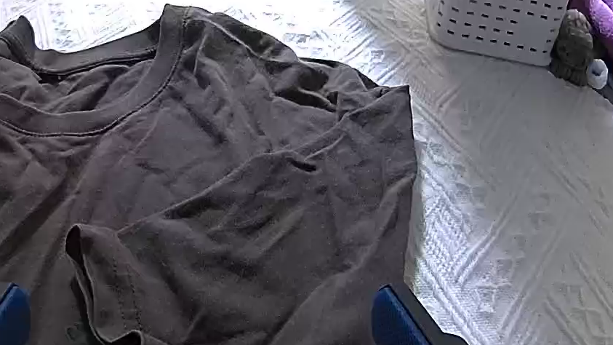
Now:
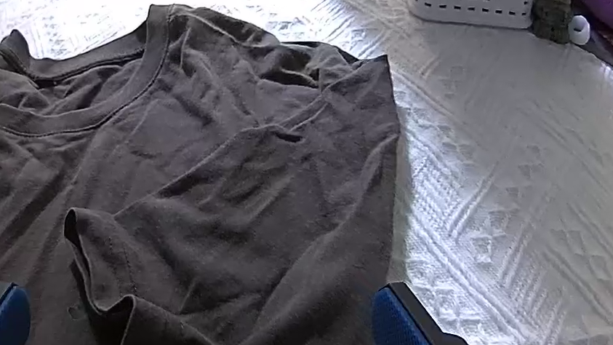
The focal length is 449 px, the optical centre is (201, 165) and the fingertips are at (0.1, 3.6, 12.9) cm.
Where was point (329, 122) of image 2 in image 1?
[346, 153]
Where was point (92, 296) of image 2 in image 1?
[94, 321]
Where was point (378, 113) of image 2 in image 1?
[396, 148]
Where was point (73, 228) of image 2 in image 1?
[76, 246]
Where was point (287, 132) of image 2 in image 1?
[303, 160]
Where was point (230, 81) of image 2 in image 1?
[245, 96]
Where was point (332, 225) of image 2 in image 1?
[344, 267]
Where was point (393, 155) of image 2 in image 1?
[409, 196]
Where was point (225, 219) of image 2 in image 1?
[235, 250]
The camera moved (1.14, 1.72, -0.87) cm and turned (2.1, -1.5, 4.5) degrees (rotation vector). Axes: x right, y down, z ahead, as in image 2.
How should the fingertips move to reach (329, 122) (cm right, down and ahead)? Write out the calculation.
Same point in image 1: (346, 153)
Lens distortion: small
Without the rotation = (346, 153) rotated by (-2.1, 1.5, -4.5) degrees = (358, 158)
Parallax in y = 158 - 122 = 36 px
Pixels from centre = 158 - 165 = -7 px
Depth = (focal length * move down - pixels from centre * move ahead) / parallax = (449 * 1.72 - (-7) * (-0.87)) / 36 = (772.28 - 6.09) / 36 = 766.19 / 36 = 21.3 cm
Right of the camera ~ 6.3 cm
Down from the camera ~ -2.1 cm
Offset = (right, down, depth) - fingertips = (6.3, -2.1, 21.3) - (0.1, 3.6, 12.9) = (6.2, -5.7, 8.4) cm
Between the fingers? no
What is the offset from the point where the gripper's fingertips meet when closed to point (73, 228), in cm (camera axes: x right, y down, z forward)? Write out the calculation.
Same point in image 1: (76, 246)
Lens distortion: small
Without the rotation = (76, 246) rotated by (-2.1, 1.5, -4.5) degrees = (95, 272)
Parallax in y = 272 - 228 = 44 px
Pixels from centre = 272 - 165 = 107 px
Depth = (focal length * move down - pixels from centre * move ahead) / parallax = (449 * 1.72 - 107 * (-0.87)) / 44 = (772.28 - (-93.09)) / 44 = 865.37 / 44 = 19.7 cm
Right of the camera ~ -5.8 cm
Down from the camera ~ 2.8 cm
Offset = (right, down, depth) - fingertips = (-5.8, 2.8, 19.7) - (0.1, 3.6, 12.9) = (-5.9, -0.8, 6.8) cm
Between the fingers? no
